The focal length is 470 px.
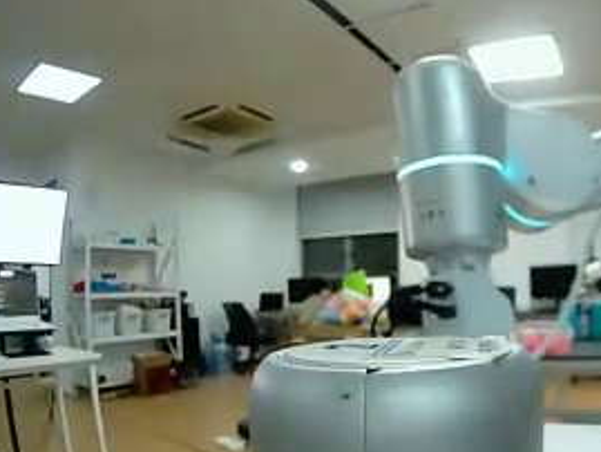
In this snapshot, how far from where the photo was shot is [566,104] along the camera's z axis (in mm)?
3495

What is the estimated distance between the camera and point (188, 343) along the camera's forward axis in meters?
5.115

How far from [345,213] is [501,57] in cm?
312.9

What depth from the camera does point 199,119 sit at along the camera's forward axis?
4.389 metres

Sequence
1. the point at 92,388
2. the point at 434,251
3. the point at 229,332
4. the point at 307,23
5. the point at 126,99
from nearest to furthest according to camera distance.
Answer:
the point at 434,251 < the point at 92,388 < the point at 307,23 < the point at 126,99 < the point at 229,332

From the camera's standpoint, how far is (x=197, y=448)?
272.7cm

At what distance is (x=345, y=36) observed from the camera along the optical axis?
2967mm

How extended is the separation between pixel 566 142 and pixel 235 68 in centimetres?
328.2

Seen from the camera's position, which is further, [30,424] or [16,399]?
[16,399]

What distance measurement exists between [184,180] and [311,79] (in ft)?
8.024

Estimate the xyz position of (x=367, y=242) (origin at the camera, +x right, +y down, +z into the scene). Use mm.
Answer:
(798, 200, 5616)

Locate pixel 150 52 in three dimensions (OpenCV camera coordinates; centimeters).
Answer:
(-110.4, -122.1, 309.5)

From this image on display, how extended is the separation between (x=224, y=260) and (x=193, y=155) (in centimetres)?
132.4

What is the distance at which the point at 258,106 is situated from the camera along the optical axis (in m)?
4.122

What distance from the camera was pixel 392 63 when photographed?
129.69 inches

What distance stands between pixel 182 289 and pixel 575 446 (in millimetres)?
5130

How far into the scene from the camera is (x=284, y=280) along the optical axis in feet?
20.571

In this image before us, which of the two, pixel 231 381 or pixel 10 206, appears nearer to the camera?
pixel 10 206

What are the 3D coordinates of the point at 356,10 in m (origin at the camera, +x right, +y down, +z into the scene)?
(0.274, -1.310, 2.651)

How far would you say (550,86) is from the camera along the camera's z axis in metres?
3.369

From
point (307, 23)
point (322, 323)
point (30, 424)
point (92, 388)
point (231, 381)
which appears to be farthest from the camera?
point (231, 381)

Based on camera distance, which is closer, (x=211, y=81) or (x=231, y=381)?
(x=211, y=81)

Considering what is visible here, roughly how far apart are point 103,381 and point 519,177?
15.174ft
